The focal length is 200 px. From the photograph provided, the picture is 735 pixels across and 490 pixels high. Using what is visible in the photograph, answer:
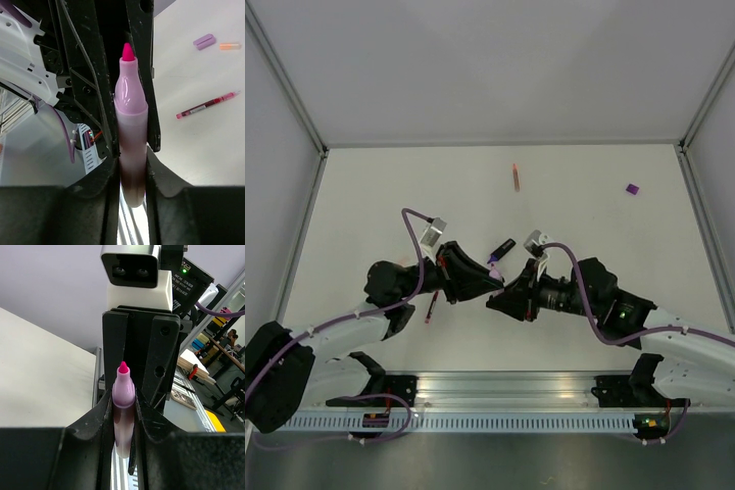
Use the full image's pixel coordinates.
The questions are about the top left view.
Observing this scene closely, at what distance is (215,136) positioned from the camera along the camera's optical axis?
13.34 inches

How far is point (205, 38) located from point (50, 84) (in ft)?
1.125

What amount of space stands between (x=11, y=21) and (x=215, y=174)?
0.364 m

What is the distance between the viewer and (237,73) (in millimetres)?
369

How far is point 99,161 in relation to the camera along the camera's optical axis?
46.4 centimetres

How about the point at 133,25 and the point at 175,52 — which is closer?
the point at 133,25

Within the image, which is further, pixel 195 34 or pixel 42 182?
pixel 42 182

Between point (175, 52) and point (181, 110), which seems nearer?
point (181, 110)

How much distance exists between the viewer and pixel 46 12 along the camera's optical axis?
0.721ft

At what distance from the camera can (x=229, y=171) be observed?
11.88 inches

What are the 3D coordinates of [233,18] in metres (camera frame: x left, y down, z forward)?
(-0.253, -0.236, 0.434)

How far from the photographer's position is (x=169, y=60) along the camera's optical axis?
0.490 meters

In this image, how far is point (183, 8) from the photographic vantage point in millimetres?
554

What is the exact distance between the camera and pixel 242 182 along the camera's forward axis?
28.5 cm

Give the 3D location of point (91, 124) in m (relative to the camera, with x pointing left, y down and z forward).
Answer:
(0.071, 0.004, 0.463)

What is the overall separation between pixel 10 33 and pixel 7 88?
0.505 m

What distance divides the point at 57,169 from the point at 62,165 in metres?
0.021

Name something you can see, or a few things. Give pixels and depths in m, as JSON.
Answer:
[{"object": "lilac pen", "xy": [130, 117], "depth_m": 0.088}, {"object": "red pen", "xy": [207, 106], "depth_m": 0.371}]
